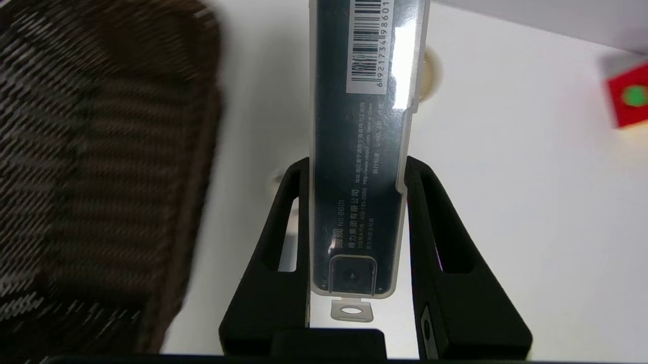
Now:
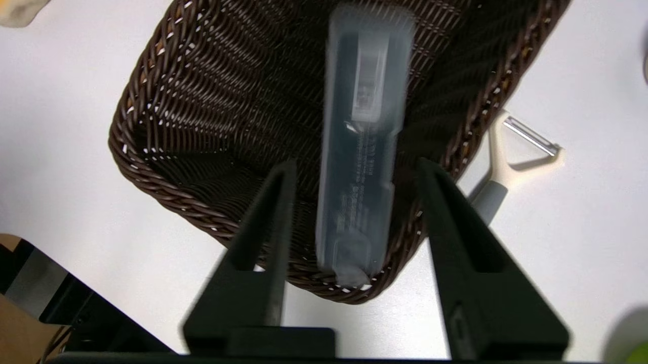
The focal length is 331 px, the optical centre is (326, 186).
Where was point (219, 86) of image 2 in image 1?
[7, 238]
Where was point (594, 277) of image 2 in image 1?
[406, 271]
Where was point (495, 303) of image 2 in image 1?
on the gripper
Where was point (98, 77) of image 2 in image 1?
out of view
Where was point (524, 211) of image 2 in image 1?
hidden
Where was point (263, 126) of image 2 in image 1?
[76, 251]
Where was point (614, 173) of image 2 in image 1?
hidden
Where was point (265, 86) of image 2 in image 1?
[67, 216]
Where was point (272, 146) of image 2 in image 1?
[89, 265]
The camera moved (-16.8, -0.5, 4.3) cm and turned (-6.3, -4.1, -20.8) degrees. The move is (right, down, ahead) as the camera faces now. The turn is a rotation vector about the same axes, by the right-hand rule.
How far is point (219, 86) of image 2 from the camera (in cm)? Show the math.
Match in image 1: (7, 238)
Lens distortion: small
Corrected for the turn = (7, 238) rotated by (6.3, 4.1, 20.8) degrees = (56, 94)
Parallax in x = 56 − 219 = -163 px
Pixels from centre = 56 − 326 = -270 px
Depth = (focal length × move right − pixels from centre × move ahead) ÷ parallax = (331 × (-16.8) − (-270) × 4.3) ÷ (-163) = (-5560.8 − (-1161)) ÷ (-163) = -4399.8 ÷ (-163) = 27.0 cm
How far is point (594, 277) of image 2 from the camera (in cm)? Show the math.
Match in image 1: (406, 271)
Lens distortion: small
Corrected for the turn = (406, 271) rotated by (6.3, 4.1, 20.8) degrees = (400, 262)
Parallax in x = 400 − 594 = -194 px
Pixels from centre = 400 − 326 = 74 px
Depth = (focal length × move right − pixels from centre × move ahead) ÷ parallax = (331 × (-16.8) − 74 × 4.3) ÷ (-194) = (-5560.8 − 318.2) ÷ (-194) = -5879 ÷ (-194) = 30.3 cm
